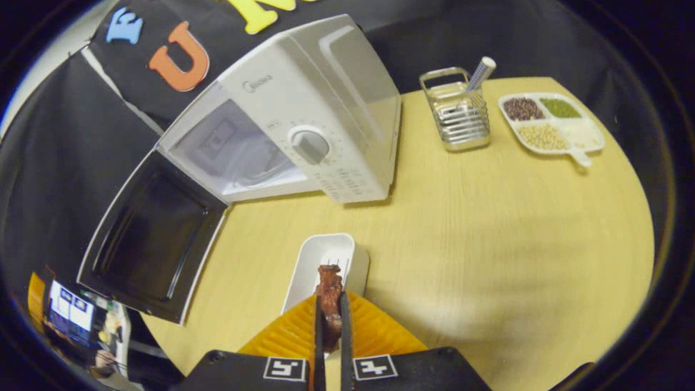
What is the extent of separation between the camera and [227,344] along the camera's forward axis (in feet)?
0.803

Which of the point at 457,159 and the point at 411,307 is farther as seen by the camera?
the point at 457,159

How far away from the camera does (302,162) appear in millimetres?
254

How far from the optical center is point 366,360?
6.2 centimetres

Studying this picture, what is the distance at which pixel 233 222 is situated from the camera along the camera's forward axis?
18.23 inches

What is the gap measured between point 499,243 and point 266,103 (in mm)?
273

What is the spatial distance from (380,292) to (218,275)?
1.067 ft

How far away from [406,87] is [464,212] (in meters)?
0.443

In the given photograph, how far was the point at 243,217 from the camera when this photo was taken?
1.479 feet

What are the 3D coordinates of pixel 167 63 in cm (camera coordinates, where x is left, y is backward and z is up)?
(62.8, -49.8, 56.7)

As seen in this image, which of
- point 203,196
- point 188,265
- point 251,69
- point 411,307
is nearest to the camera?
point 251,69

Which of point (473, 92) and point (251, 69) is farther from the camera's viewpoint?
point (473, 92)

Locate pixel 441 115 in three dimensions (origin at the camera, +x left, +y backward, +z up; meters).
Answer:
(-0.142, -0.306, 0.135)

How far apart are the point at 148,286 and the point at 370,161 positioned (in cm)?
47.0

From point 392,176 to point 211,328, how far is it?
41.0 cm

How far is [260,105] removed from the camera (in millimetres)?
193

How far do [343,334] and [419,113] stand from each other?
0.425 meters

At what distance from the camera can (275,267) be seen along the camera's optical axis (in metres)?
0.313

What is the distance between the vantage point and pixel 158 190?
360 millimetres

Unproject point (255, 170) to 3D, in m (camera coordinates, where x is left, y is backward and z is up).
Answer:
(0.196, -0.462, 0.062)

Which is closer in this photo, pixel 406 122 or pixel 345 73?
pixel 345 73

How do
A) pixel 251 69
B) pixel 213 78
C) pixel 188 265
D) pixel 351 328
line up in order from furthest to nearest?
1. pixel 213 78
2. pixel 188 265
3. pixel 251 69
4. pixel 351 328

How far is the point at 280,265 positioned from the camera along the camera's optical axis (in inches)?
12.29
